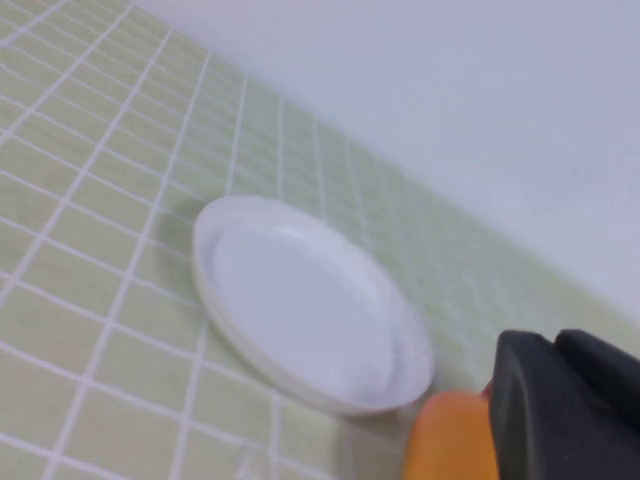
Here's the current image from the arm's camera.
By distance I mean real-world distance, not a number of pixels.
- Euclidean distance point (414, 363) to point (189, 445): 18.8 cm
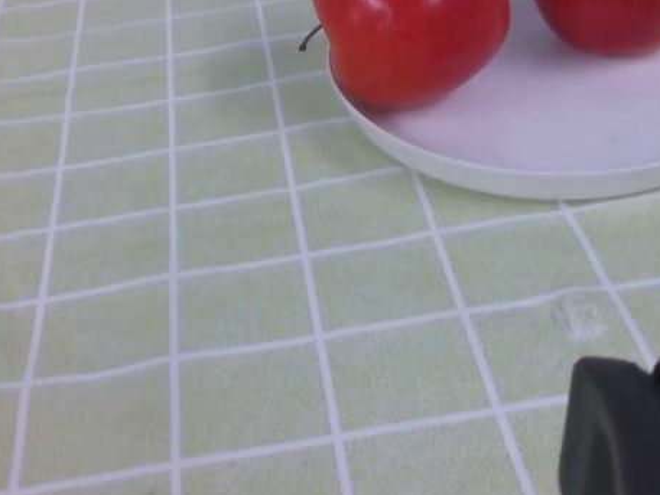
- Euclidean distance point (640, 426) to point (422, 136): 27.2 cm
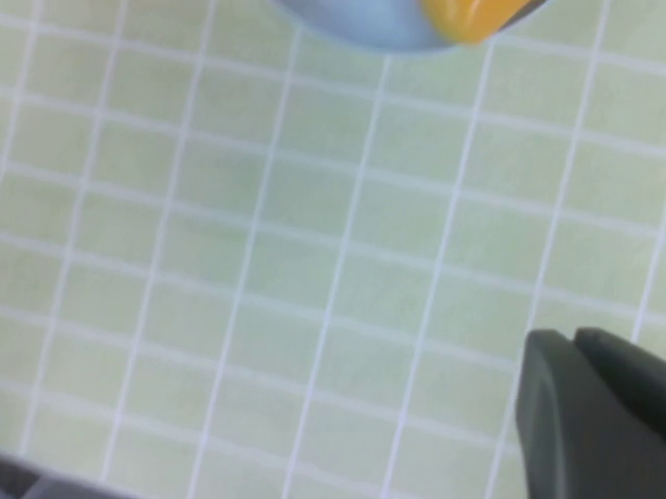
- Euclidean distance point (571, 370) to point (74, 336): 30.4 cm
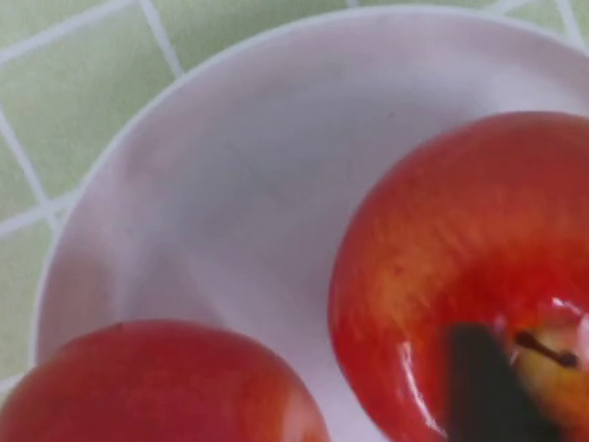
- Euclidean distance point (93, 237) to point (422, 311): 10.6 cm
